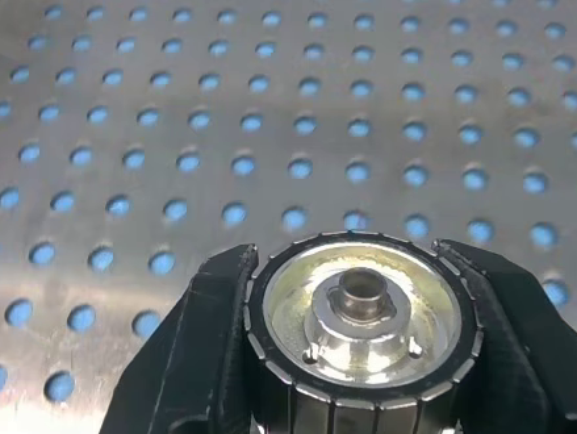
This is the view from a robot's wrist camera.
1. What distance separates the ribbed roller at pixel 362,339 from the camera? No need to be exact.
about 7 cm
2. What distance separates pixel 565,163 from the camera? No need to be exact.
about 16 cm
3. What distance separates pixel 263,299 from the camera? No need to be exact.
about 8 cm
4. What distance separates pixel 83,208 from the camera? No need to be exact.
about 15 cm
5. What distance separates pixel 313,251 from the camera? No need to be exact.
about 9 cm
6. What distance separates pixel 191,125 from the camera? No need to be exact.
about 17 cm
